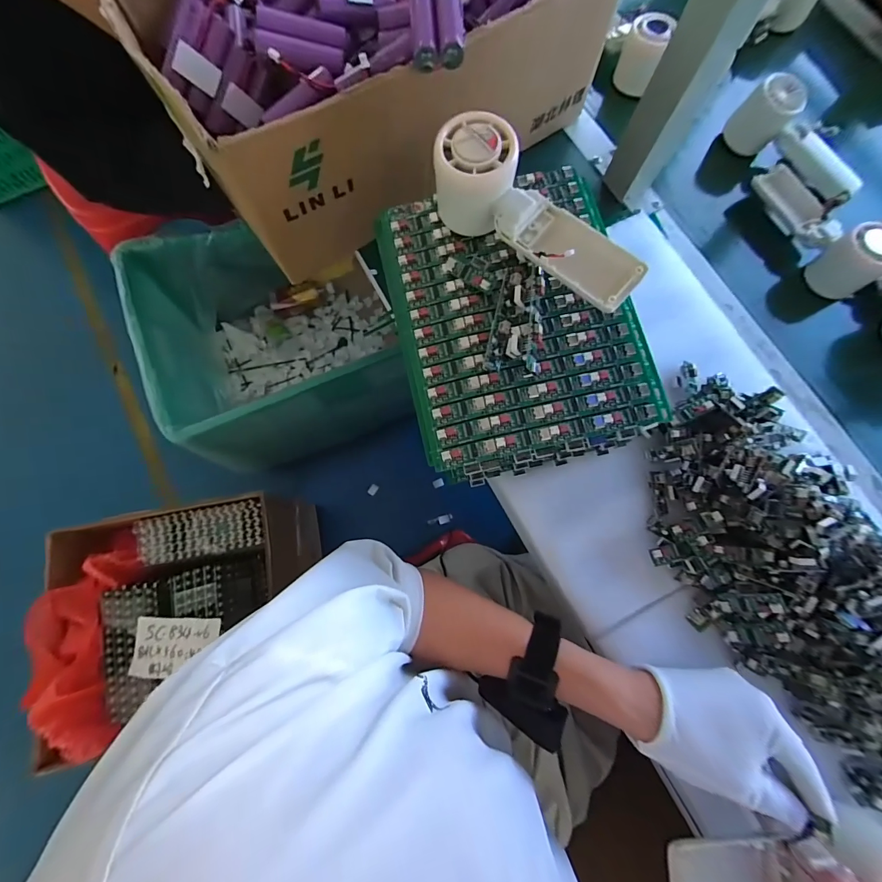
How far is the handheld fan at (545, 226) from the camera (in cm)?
27.6
